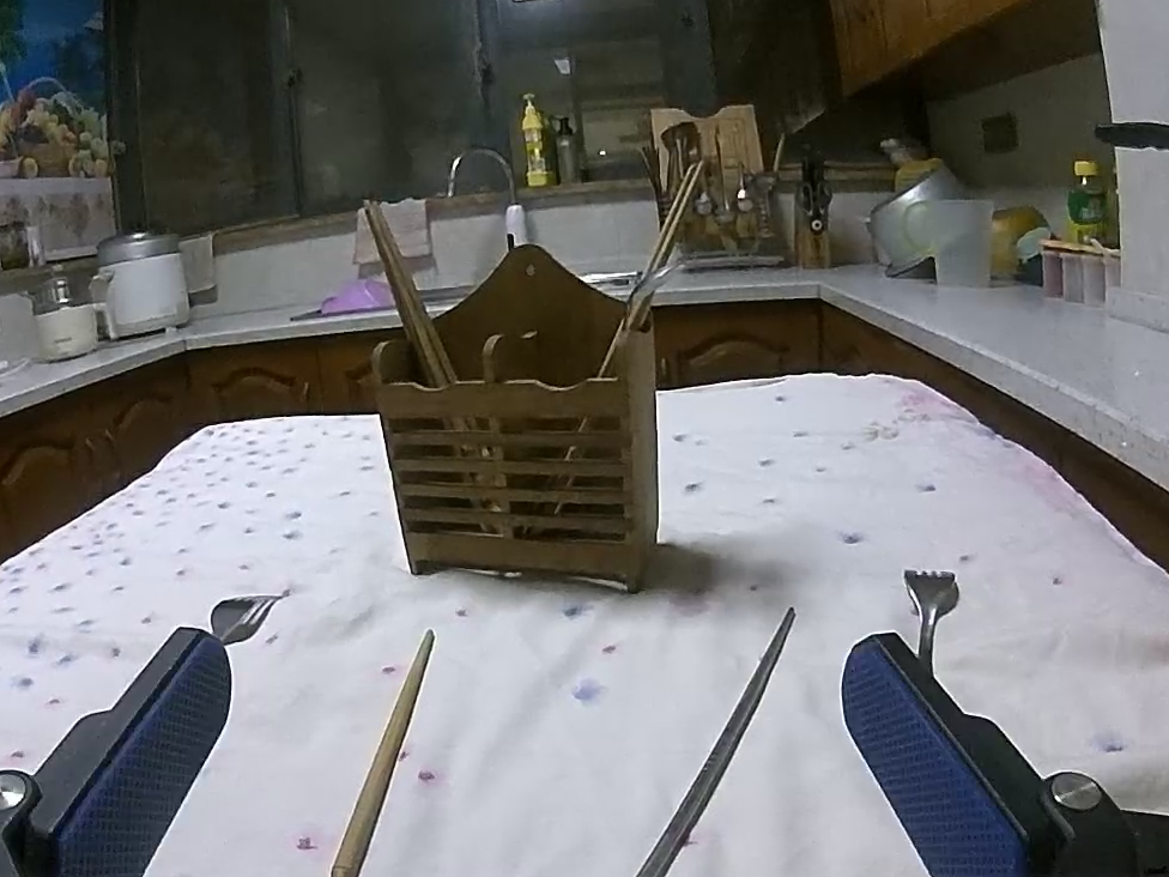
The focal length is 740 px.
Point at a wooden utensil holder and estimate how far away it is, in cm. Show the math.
Pixel: (524, 481)
Edge pixels: (512, 252), (517, 571)
Size in pixels = √((517 − 512)² + (571 − 252)²) = 319 px
True size ≈ 18.7 cm
Depth = focal length × true size ÷ size in pixels = 740 × 18.7 ÷ 319 = 43.4 cm
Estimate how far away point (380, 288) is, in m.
1.803
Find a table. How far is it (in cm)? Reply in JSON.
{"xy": [1057, 558], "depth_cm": 33.4}
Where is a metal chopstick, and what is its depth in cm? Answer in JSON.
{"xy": [691, 810], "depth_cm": 22.5}
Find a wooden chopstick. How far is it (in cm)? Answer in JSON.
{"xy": [358, 840], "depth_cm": 22.3}
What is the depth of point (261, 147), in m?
2.189
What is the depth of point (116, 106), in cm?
216.4
